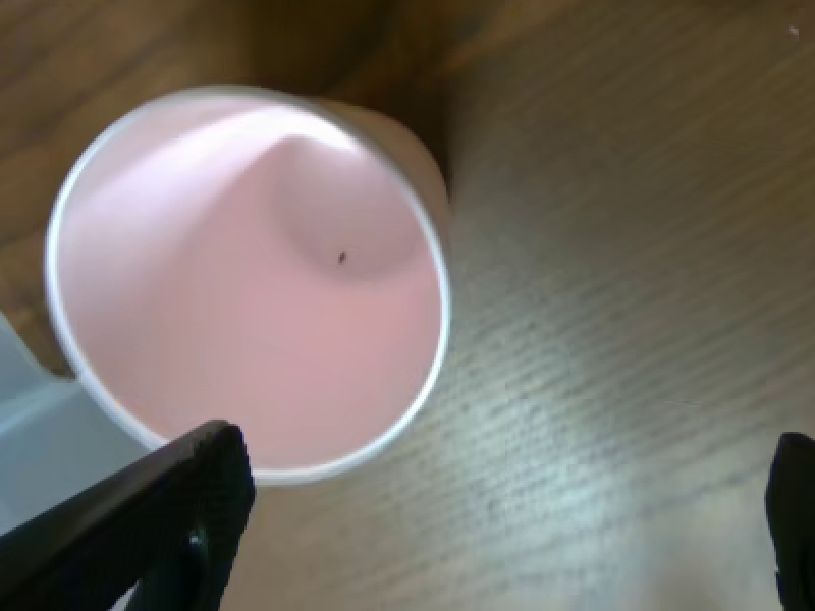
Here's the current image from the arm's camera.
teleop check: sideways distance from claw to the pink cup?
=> 6.9 centimetres to the left
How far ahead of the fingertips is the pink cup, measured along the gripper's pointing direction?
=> Roughly 8.8 centimetres
